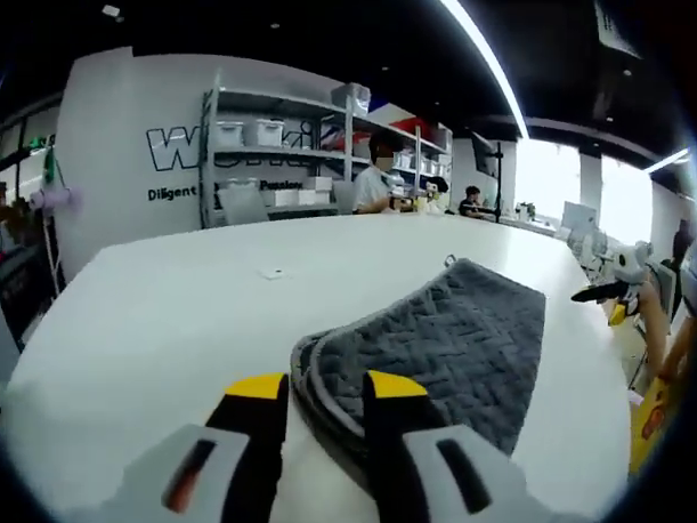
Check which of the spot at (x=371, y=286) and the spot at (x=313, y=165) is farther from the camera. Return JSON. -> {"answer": "spot at (x=313, y=165)"}
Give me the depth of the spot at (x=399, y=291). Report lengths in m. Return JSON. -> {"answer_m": 0.37}
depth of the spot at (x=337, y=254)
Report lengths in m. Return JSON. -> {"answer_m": 0.56}
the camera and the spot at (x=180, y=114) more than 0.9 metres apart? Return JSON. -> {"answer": true}
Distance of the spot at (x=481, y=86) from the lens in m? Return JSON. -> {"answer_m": 2.81}
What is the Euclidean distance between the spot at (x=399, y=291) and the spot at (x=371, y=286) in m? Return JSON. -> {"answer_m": 0.05}
